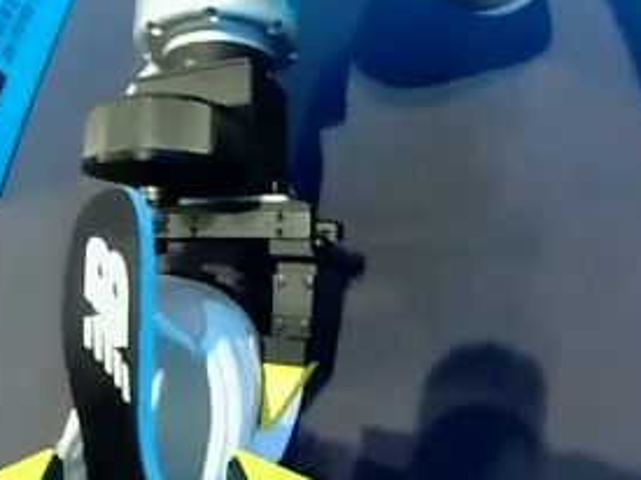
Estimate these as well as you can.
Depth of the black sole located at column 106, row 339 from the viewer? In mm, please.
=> Approx. 168 mm
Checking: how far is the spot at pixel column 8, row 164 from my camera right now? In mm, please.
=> Approx. 430 mm
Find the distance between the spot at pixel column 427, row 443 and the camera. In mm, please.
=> Approx. 242 mm
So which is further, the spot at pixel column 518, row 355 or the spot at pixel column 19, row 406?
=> The spot at pixel column 19, row 406
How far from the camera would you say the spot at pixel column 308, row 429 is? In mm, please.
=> Approx. 260 mm
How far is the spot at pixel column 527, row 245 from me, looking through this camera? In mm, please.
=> Approx. 271 mm
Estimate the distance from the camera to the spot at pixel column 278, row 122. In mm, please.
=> Approx. 252 mm
